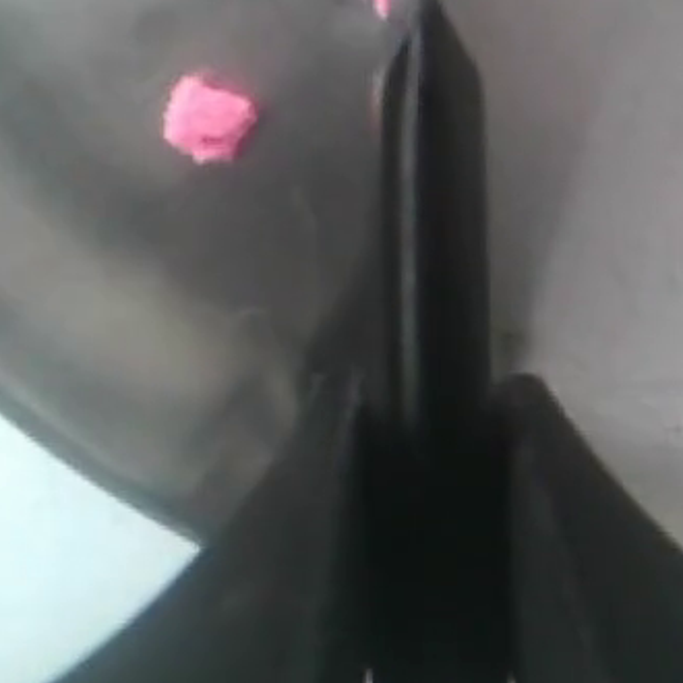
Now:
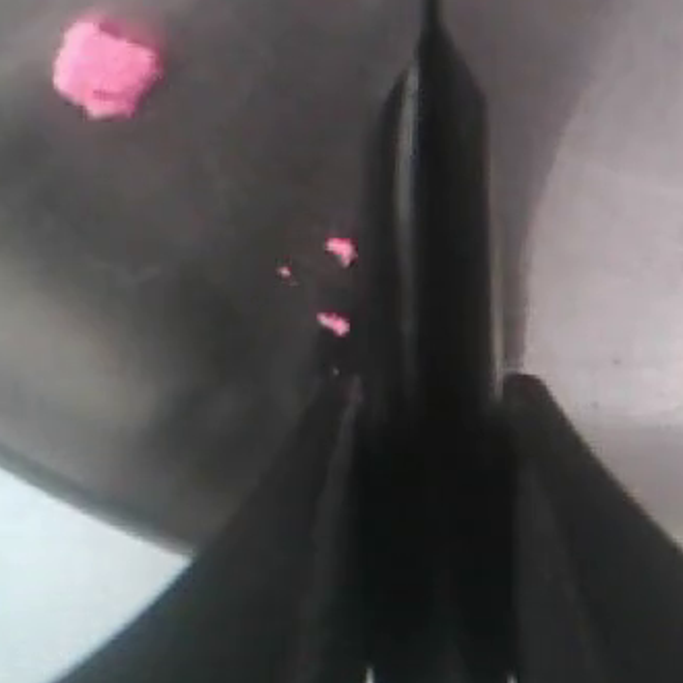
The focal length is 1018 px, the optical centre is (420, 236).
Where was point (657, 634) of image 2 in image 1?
on the gripper
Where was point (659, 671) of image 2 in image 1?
on the gripper
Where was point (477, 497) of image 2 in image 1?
moved
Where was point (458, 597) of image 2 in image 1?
moved
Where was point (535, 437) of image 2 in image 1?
on the gripper
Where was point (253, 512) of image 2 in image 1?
on the gripper
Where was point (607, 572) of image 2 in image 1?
on the gripper
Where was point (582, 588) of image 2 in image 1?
on the gripper
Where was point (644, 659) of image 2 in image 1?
on the gripper
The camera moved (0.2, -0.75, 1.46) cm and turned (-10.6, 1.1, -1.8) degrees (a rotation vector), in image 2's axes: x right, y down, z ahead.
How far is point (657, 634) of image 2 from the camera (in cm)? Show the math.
Same point in image 1: it moves with the camera, so can't triangulate
Depth by eye ≈ 7.5 cm
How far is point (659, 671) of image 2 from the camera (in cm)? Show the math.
Same point in image 1: it moves with the camera, so can't triangulate
Depth by eye ≈ 7.0 cm
